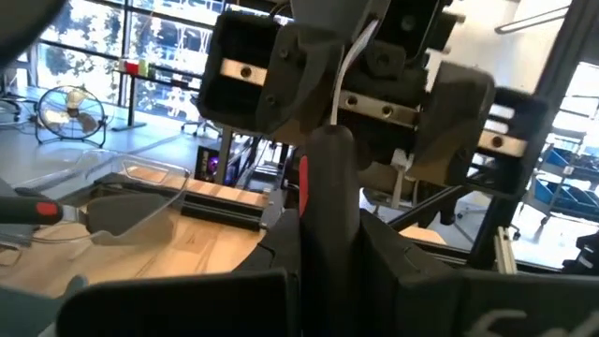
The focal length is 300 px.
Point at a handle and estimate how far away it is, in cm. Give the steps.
Pixel: (23, 210)
Opposite edges: (31, 197), (31, 224)
Size in the image = 224 - 197 = 27 px
Actual size ≈ 2.5 cm
Distance from the camera = focal length × actual size / size in the image = 300 × 2.5 / 27 = 27.8 cm
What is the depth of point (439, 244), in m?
0.627
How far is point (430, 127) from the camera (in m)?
0.157
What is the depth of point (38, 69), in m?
3.912
